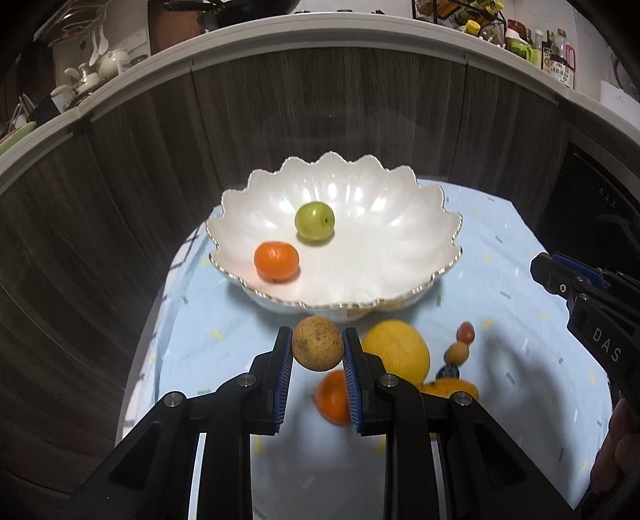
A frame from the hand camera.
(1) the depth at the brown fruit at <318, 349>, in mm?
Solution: about 104 mm
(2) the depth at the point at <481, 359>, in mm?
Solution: about 191 mm
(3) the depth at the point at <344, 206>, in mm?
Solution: about 355 mm
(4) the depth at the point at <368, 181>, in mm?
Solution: about 347 mm
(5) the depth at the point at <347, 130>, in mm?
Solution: about 466 mm
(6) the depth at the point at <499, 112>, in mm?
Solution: about 378 mm
